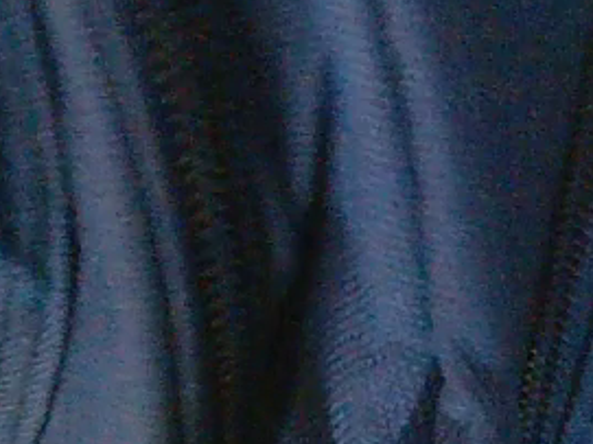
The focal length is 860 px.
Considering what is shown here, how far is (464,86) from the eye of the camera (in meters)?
0.093

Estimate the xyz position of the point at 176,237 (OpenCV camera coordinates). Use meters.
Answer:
(-0.014, 0.002, 0.103)

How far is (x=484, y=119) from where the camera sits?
94 mm

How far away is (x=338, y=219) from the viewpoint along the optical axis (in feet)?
0.327

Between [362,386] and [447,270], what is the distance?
16mm

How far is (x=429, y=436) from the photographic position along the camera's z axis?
3.48 inches

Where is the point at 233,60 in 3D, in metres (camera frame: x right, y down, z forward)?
(-0.007, -0.019, 0.105)

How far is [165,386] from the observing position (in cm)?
10.5

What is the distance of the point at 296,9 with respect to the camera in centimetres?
9.9

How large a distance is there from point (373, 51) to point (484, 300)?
2.9 cm

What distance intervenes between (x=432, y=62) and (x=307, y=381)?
41 millimetres

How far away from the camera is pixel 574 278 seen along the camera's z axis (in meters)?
0.103

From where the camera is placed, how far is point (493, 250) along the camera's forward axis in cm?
9.1

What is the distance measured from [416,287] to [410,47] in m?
0.025

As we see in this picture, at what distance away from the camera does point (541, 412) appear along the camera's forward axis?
0.100 metres

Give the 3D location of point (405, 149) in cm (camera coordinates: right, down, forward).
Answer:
(1.2, -0.8, 9.1)
